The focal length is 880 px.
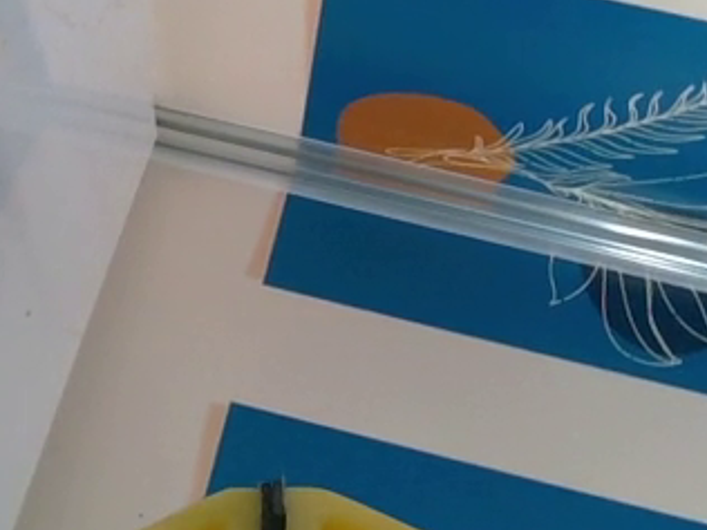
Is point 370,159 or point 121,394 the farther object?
point 370,159

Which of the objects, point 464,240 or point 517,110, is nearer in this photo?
point 517,110

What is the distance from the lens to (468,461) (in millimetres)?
754

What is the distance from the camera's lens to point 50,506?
2.219ft

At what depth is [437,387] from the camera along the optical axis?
0.78 meters

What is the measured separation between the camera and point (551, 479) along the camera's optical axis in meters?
0.76

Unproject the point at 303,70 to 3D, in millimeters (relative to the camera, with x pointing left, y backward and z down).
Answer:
(42, -717, -161)

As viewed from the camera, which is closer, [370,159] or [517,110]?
[517,110]

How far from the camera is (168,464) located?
0.71 m

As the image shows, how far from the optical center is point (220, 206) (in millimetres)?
810

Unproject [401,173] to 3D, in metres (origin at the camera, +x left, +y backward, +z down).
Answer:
(-0.043, -0.826, -0.086)

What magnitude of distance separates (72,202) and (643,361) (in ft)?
1.70

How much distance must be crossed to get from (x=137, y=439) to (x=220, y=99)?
300 mm

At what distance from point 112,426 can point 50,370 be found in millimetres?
109

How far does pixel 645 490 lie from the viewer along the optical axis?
76.4 cm

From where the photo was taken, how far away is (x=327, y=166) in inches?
32.52

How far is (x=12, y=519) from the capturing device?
2.029 ft

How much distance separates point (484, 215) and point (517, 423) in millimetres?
193

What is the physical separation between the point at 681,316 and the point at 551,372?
13.8 centimetres

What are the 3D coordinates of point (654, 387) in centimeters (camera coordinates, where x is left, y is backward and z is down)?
(-26.0, -80.4, 10.6)

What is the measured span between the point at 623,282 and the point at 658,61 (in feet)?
0.83

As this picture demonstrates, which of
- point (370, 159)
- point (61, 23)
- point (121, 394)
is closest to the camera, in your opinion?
point (61, 23)

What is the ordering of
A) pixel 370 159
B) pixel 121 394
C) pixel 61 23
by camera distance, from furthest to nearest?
pixel 370 159 → pixel 121 394 → pixel 61 23
